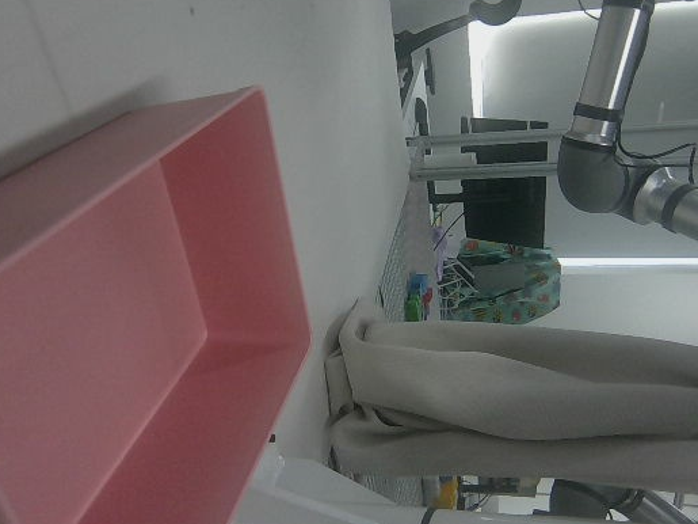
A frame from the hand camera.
<question>Roughly how far is the spot at pixel column 671, row 463 from the spot at pixel column 186, row 451 in the actual scene? A rough figure will do.</question>
<answer>roughly 690 mm</answer>
<question>Looking at this photo, what's the depth of the spot at pixel column 602, row 133? A rough figure will do.</question>
<answer>roughly 1071 mm</answer>
<question>Is the spot at pixel column 225, row 49 nearer the camera than the spot at pixel column 671, row 463 is? (Y/N)</question>
<answer>Y</answer>
<question>From the camera's point of view, is the spot at pixel column 186, row 451 more than 340 mm away? (Y/N)</question>
<answer>Y</answer>
<question>Is the spot at pixel column 111, row 27 nearer than 280 mm to the camera or not? (Y/N)</question>
<answer>N</answer>
<question>Give the depth of the spot at pixel column 679, row 185 relative to the camera. A rough figure will do.</question>
<answer>roughly 1098 mm</answer>
<question>How far does the camera sit from the spot at pixel column 273, row 164? A rough figure will do.</question>
<answer>roughly 486 mm</answer>
